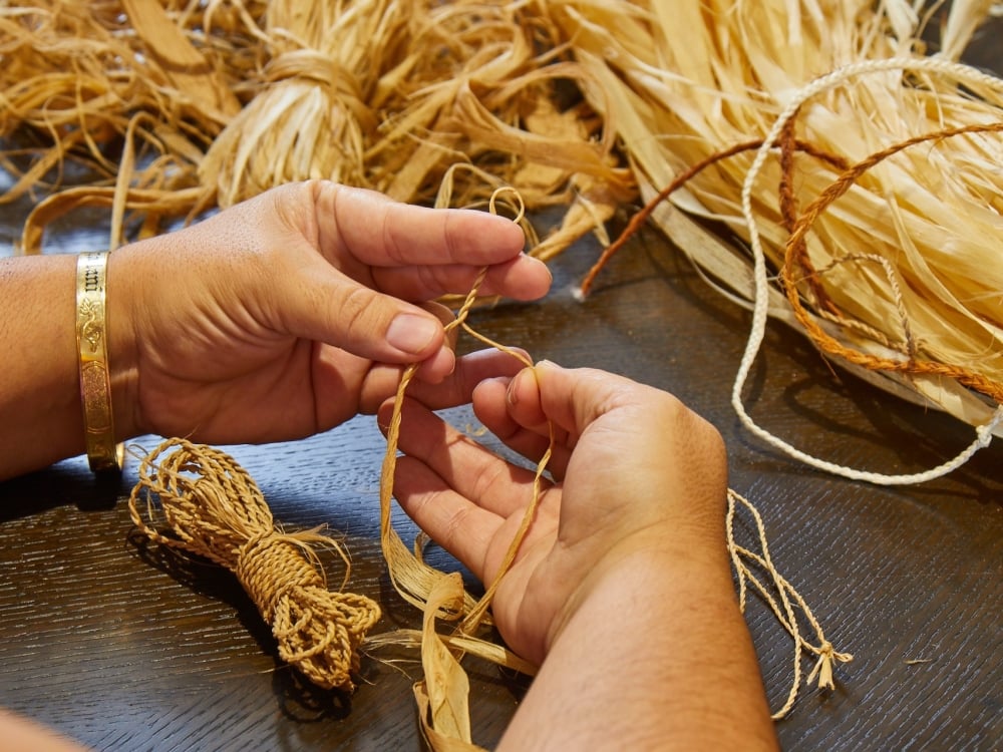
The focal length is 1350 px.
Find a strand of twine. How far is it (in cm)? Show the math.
Pixel: (392, 544)
Edges: (437, 614), (497, 190)
Size in the image = √((497 − 437)² + (614 − 190)²) = 428 px
True size ≈ 13.3 cm
Depth = focal length × true size ÷ size in the image = 1350 × 13.3 ÷ 428 = 42.0 cm
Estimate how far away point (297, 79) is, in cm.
57.9
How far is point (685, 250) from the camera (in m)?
0.56
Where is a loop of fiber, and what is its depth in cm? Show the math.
Pixel: (255, 555)
Edges: (148, 453), (357, 658)
Size in the image = √((357 − 148)² + (658 − 453)²) = 293 px
True size ≈ 8.8 cm
Depth = focal length × true size ÷ size in the image = 1350 × 8.8 ÷ 293 = 40.5 cm
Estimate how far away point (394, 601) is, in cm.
42.6
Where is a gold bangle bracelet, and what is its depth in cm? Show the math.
Pixel: (94, 362)
Edges: (88, 252), (102, 470)
Size in the image = √((102 − 88)² + (470 − 252)²) = 218 px
True size ≈ 7.1 cm
Depth = focal length × true size ÷ size in the image = 1350 × 7.1 ÷ 218 = 44.0 cm
